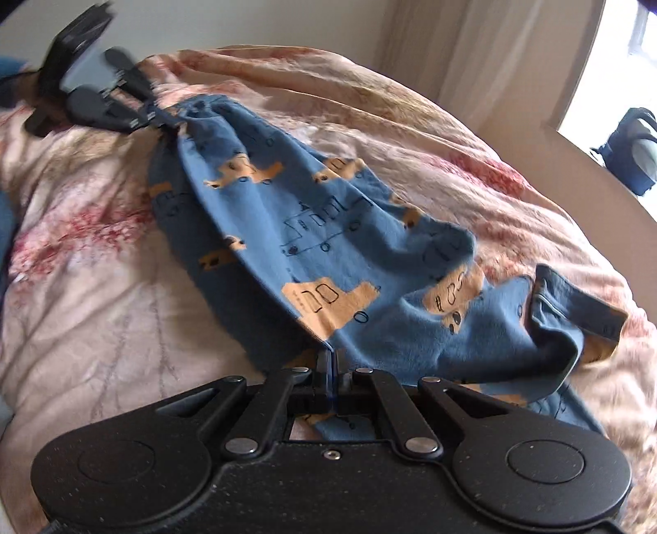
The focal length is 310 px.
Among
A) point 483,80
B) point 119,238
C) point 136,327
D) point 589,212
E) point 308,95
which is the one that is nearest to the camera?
point 136,327

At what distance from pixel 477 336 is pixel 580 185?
1.522 metres

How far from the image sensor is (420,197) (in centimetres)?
32.9

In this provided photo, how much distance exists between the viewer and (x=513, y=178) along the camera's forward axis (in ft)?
1.266

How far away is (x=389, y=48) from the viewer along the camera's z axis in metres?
1.673

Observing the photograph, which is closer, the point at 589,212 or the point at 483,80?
the point at 589,212

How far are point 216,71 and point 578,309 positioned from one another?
0.831 metres

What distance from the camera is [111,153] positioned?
31.1cm

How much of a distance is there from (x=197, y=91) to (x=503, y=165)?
57.9 centimetres

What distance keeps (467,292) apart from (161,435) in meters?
0.217

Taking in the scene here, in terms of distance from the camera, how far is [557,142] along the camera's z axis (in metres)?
1.115

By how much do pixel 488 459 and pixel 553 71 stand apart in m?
1.801

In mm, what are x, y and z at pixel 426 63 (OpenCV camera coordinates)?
(594, -1374, 1504)

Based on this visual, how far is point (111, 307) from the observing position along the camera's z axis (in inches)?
7.31

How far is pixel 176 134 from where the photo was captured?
0.288 m

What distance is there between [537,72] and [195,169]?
1732 mm

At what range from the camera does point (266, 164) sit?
11.82 inches

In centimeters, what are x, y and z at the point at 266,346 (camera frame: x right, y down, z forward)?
(-4.1, 4.0, 19.0)

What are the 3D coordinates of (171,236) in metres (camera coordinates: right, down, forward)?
(-0.135, -0.039, 0.233)

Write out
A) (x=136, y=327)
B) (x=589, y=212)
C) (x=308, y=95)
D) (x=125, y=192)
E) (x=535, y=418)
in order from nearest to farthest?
(x=535, y=418) → (x=136, y=327) → (x=125, y=192) → (x=308, y=95) → (x=589, y=212)

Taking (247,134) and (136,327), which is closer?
(136,327)

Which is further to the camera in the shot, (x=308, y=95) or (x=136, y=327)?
(x=308, y=95)

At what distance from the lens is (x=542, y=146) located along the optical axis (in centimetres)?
119.7
